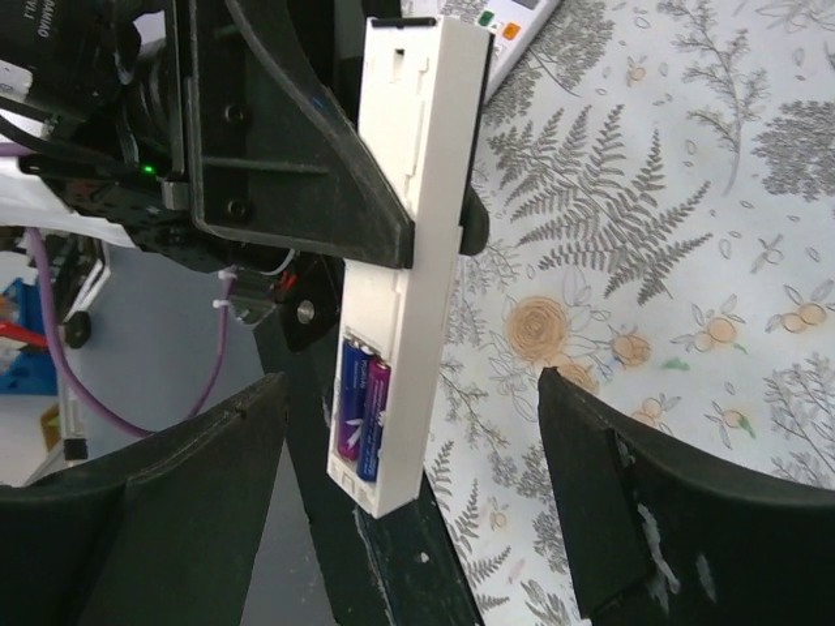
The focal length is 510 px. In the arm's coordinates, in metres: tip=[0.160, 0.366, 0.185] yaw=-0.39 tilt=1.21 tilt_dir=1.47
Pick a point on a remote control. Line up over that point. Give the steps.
Remote control: pixel (514, 22)
Spot straight below the gripper: (436, 387)
Error right in the image ≈ -0.027 m, ignoring height (the point only appears right of the landing spot because of the viewpoint)
Error up in the image ≈ 0.246 m
Image right, in the arm's axes = (cos(yaw), sin(yaw)) = (cos(-0.39), sin(-0.39)) = (0.925, -0.380)
Image up, in the arm's axes = (-sin(yaw), cos(yaw)) = (0.380, 0.925)
Move = error right × image right + error up × image up = -0.027 × (0.925, -0.380) + 0.246 × (0.380, 0.925) = (0.069, 0.238) m
New position = tip + move = (0.160, 0.366) + (0.069, 0.238) = (0.229, 0.604) m
Length of the move = √(0.069² + 0.238²) = 0.248 m
Lined up already (within 0.02 m)? 0.248 ≥ 0.02, so no
